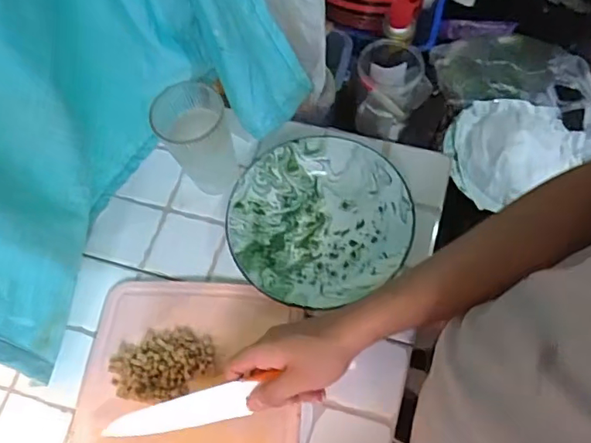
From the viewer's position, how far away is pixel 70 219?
0.503 m

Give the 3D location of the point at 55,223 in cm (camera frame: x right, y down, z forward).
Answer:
(-21.6, 0.1, 47.9)

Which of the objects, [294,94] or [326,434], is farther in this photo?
[294,94]

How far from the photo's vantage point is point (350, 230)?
2.040ft

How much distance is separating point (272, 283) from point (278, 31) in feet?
0.975

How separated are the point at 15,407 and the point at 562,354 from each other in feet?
1.843

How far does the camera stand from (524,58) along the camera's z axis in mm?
823

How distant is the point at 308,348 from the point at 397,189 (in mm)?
223

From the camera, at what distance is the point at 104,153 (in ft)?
2.122

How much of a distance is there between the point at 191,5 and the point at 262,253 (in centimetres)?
28.1

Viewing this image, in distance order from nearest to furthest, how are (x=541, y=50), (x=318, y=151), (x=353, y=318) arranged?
(x=353, y=318)
(x=318, y=151)
(x=541, y=50)

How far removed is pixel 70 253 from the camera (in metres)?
0.508

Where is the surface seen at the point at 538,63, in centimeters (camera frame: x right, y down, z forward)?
(38.9, -25.3, 81.3)

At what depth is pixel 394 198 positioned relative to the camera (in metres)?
0.608

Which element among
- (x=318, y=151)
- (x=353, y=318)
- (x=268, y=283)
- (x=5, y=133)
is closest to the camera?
(x=5, y=133)

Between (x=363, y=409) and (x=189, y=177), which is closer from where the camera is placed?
(x=363, y=409)

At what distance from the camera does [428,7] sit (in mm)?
949

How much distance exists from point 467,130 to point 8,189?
0.659 metres

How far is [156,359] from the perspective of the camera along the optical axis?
22.39 inches

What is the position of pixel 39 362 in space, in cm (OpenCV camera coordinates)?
(-24.9, 13.7, 51.8)

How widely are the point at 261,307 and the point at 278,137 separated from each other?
20.8 centimetres

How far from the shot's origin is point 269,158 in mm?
642

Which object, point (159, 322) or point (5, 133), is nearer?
point (5, 133)
